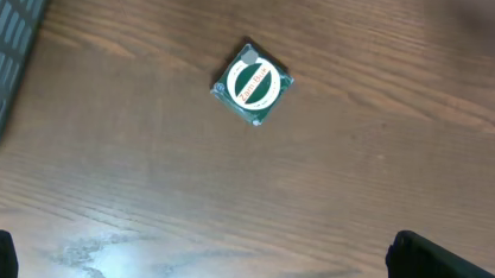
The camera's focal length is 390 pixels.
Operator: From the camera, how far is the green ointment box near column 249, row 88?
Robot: Approx. 40 centimeters
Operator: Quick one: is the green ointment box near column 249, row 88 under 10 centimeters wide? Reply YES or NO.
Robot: YES
